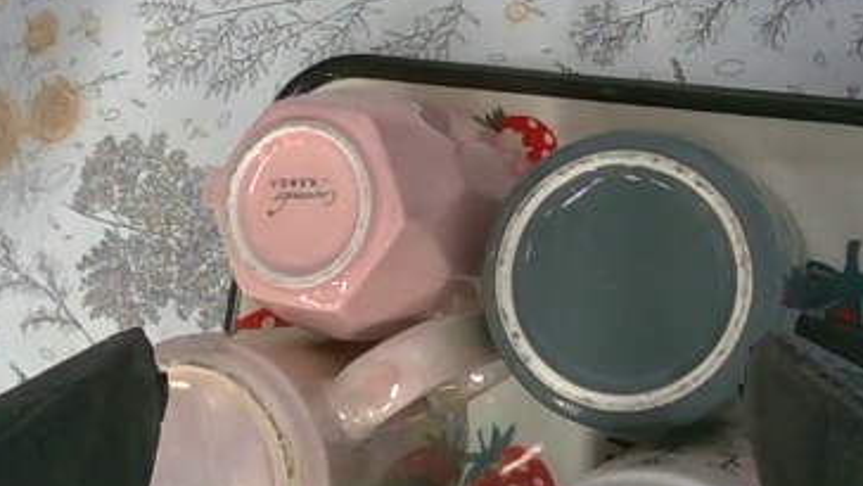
Measure the width of the pink mug seen at (x=359, y=188) from the image. Measure in centimetres.
7.9
Say the depth of the pink mug seen at (x=359, y=188). Measure in centimetres.
28.3
